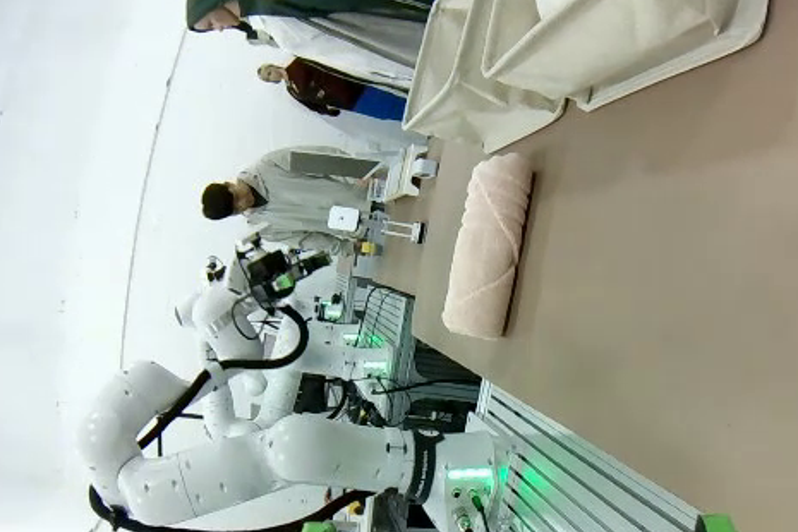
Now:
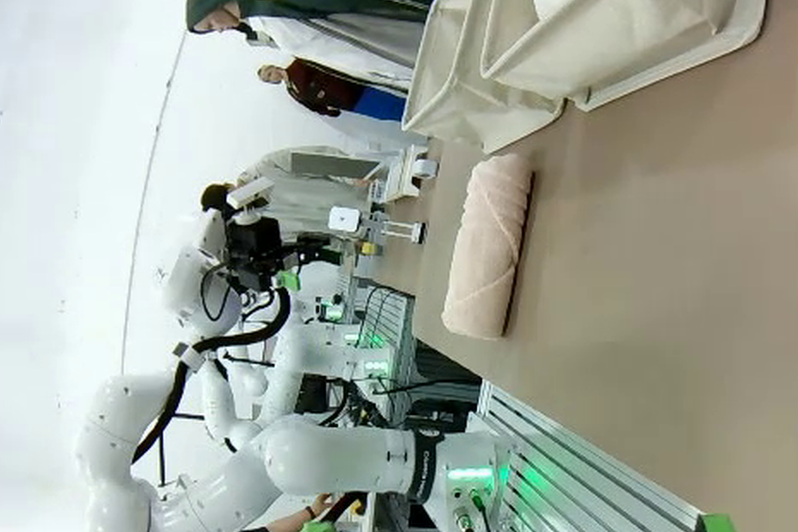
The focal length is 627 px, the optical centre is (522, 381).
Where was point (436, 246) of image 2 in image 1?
[436, 245]
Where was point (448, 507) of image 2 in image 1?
[447, 507]
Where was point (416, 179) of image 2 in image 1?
[416, 178]
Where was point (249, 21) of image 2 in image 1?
[249, 20]
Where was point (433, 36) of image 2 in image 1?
[434, 36]
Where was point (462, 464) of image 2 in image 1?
[461, 464]
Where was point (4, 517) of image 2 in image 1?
[2, 515]
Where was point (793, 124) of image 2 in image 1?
[795, 125]
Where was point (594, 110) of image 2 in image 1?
[596, 110]
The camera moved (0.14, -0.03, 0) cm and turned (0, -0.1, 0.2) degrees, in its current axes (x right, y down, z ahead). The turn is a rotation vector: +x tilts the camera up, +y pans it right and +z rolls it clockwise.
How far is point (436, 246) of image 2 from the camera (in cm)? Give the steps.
Same point in image 1: (436, 245)
Lens distortion: small
Without the rotation = (436, 245) rotated by (0, 0.1, -0.2) degrees = (437, 245)
Shift in x = 437 − 436 = 1 px, too small to triangulate
Estimated depth ≈ 106.4 cm
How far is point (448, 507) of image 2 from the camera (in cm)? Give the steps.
Same point in image 1: (447, 507)
Lens distortion: small
Without the rotation = (447, 507) rotated by (0, 0.1, -0.2) degrees = (449, 507)
Shift in x = 449 − 448 = 1 px, too small to triangulate
Estimated depth ≈ 103.5 cm
